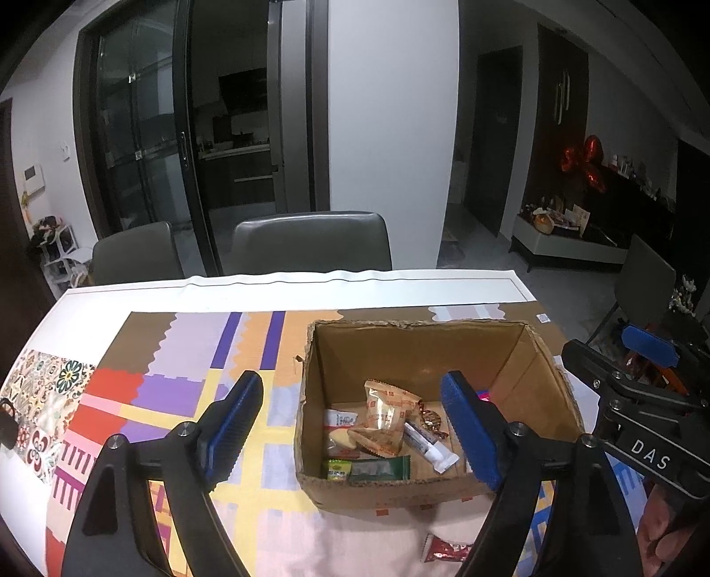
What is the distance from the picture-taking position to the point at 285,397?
35.6 cm

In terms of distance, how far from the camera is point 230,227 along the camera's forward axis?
8.413ft

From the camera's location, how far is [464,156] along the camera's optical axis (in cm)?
292.1

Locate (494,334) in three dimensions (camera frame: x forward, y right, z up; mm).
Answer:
(260, 151, -35)

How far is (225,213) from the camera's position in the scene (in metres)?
2.948

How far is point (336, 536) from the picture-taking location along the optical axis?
21.0 centimetres

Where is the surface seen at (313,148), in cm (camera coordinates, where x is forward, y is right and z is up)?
(109.4, -17.3, 69.6)

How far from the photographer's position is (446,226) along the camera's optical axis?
8.825 feet

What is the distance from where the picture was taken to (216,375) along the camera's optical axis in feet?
1.242

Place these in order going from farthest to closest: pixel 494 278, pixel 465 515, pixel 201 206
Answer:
pixel 201 206, pixel 494 278, pixel 465 515

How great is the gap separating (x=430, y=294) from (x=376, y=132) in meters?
0.904

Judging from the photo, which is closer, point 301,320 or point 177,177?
point 301,320

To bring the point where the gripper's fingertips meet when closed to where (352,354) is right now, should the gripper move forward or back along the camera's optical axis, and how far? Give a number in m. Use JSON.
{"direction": "forward", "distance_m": 0.146}

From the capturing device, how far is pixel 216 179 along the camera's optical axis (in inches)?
110.90

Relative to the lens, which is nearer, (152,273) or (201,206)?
(152,273)

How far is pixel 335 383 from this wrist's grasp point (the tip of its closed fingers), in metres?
0.189

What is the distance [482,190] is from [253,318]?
3135 mm

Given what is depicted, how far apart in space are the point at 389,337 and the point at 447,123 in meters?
1.227

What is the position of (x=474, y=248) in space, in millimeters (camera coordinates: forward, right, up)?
(2311, 1138, 488)

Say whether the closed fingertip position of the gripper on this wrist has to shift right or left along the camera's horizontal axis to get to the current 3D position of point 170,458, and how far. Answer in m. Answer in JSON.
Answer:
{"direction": "left", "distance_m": 0.053}

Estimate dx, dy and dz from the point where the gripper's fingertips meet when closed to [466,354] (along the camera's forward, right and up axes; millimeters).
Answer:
(149, 128, -24)

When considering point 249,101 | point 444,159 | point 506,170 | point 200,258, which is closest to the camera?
point 444,159

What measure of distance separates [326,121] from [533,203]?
2.027m

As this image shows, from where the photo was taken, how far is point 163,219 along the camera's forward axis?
133.7 cm

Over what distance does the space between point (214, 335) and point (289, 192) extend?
119.1cm

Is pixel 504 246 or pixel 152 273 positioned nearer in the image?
pixel 152 273

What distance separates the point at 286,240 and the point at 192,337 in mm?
301
